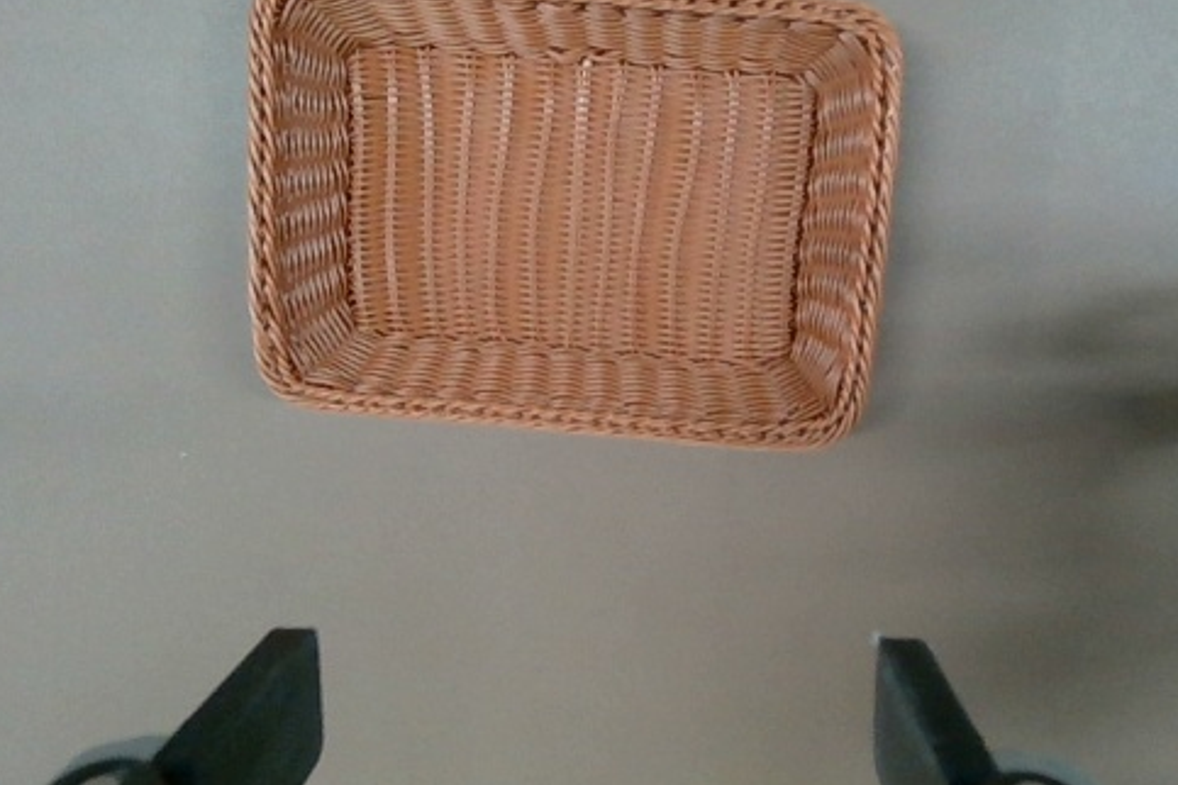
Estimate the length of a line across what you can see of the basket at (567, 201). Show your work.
True size ≈ 34.1 cm
Edge pixels: (251, 174), (885, 229)
Apparent size = √((885 - 251)² + (229 - 174)²) = 636 px
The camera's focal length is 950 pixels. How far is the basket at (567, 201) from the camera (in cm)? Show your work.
Distance from the camera = focal length · true size / apparent size = 950 · 34.1 / 636 = 50.9 cm
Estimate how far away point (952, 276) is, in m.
0.571
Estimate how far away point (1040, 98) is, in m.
0.552
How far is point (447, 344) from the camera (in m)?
0.578
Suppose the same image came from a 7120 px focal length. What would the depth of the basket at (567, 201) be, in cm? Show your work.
Distance from the camera = focal length · true size / apparent size = 7120 · 34.1 / 636 = 381.7 cm
